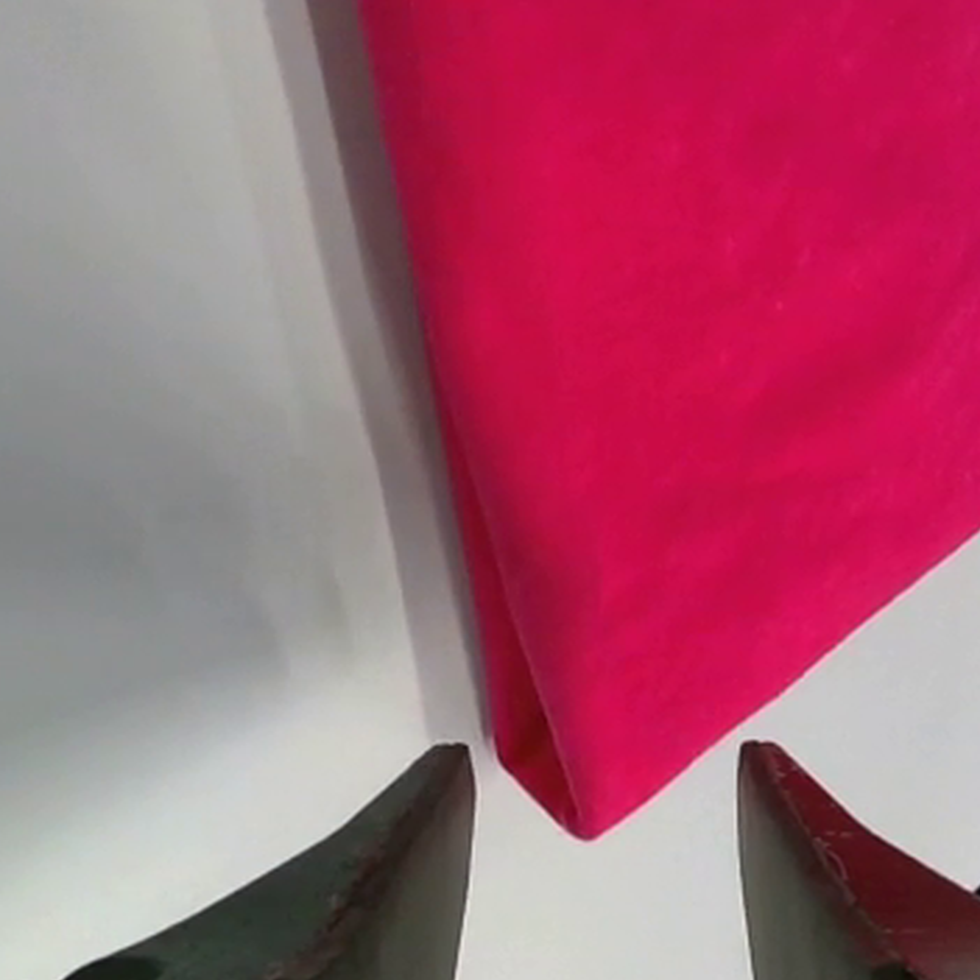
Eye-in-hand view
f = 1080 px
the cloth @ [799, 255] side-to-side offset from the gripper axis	right by 3.1 cm
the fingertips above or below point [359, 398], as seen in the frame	below
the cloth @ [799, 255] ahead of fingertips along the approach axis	6.9 cm
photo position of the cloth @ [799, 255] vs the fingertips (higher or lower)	higher
